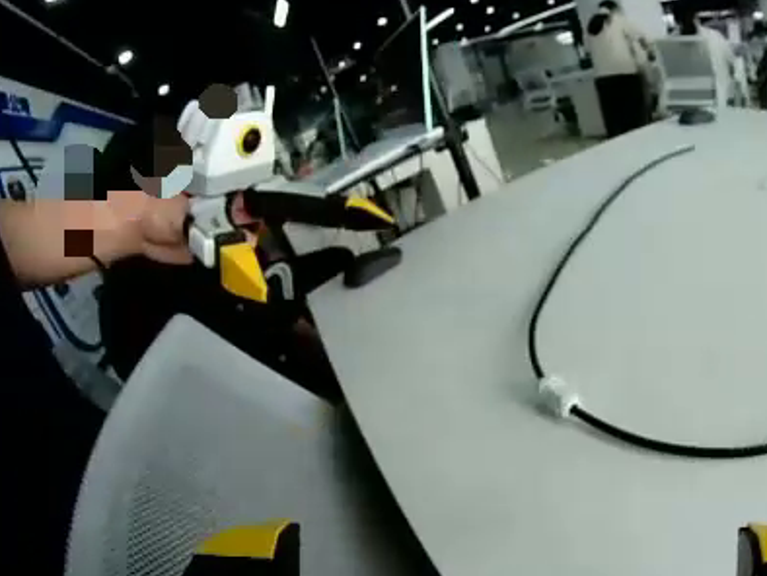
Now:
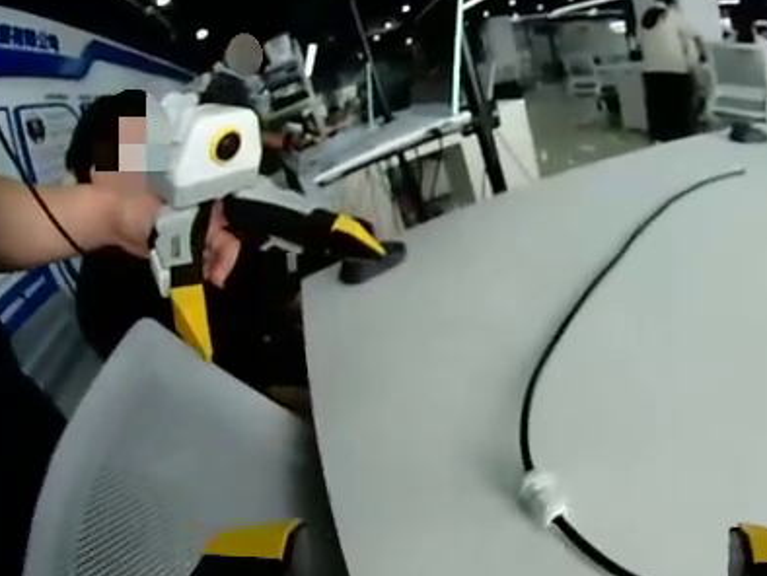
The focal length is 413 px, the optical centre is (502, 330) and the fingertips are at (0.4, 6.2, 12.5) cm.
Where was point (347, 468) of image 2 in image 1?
[380, 418]
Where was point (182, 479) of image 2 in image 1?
[225, 449]
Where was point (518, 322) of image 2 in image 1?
[513, 284]
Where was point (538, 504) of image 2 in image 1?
[554, 399]
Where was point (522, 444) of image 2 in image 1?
[532, 361]
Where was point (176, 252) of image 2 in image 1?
[216, 224]
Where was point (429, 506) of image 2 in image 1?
[458, 425]
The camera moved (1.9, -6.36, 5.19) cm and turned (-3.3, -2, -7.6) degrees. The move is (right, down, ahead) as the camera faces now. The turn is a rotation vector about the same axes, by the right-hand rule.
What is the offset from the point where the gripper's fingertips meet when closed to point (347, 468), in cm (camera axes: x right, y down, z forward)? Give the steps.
In image 1: (380, 418)
Lens distortion: too large to triangulate
Depth ≈ 28.1 cm
Right of the camera ≈ -11.6 cm
Down from the camera ≈ 10.2 cm
Offset = (right, down, depth) - fingertips = (-11.6, 10.2, 28.1) - (0.4, 6.2, 12.5) = (-12.0, 4.0, 15.6) cm
Between the fingers? no
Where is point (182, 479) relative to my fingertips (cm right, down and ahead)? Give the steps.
In image 1: (225, 449)
Lens distortion: too large to triangulate
Depth ≈ 21.4 cm
Right of the camera ≈ -22.9 cm
Down from the camera ≈ 10.6 cm
Offset = (right, down, depth) - fingertips = (-22.9, 10.6, 21.4) - (0.4, 6.2, 12.5) = (-23.3, 4.4, 8.9) cm
Between the fingers? no
